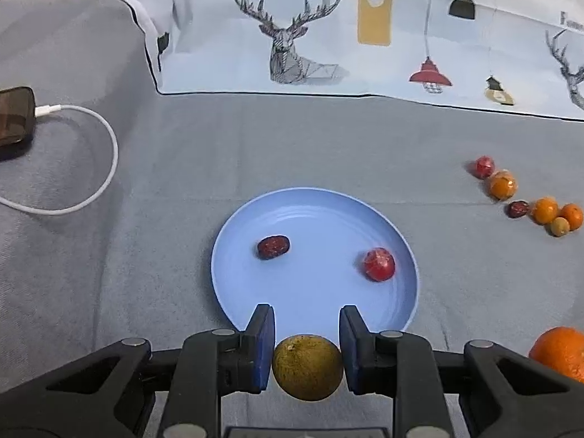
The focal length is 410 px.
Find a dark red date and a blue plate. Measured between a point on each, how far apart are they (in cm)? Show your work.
Dark red date: pixel (274, 245), depth ≈ 39.8 cm
Blue plate: pixel (321, 205), depth ≈ 44.6 cm
Offset across the image ≈ 6.1 cm
Depth offset = 44.6 - 39.8 = 4.8 cm
Distance = √(offset across the image² + depth offset²) = √(6.1² + 4.8²) = 7.8 cm
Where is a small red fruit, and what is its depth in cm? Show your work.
Pixel: (378, 264)
Edge pixels: (374, 248), (383, 281)
Apparent size = √((383 - 374)² + (281 - 248)²) = 34 px
Actual size ≈ 3.4 cm
Distance = focal length · actual size / apparent size = 410 · 3.4 / 34 = 41.0 cm
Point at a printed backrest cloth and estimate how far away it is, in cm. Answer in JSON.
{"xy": [378, 26], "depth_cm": 64.9}
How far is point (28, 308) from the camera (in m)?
0.224
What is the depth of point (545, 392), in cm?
7.3
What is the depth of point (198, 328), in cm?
35.1
